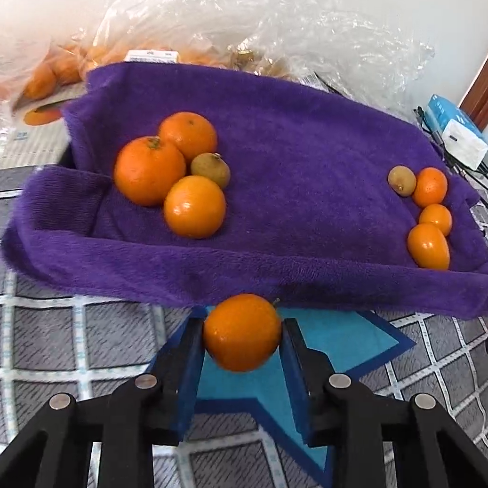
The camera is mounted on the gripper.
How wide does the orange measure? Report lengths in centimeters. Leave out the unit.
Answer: 3.2
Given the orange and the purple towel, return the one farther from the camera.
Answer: purple towel
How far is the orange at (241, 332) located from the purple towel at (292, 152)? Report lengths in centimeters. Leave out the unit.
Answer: 17.3
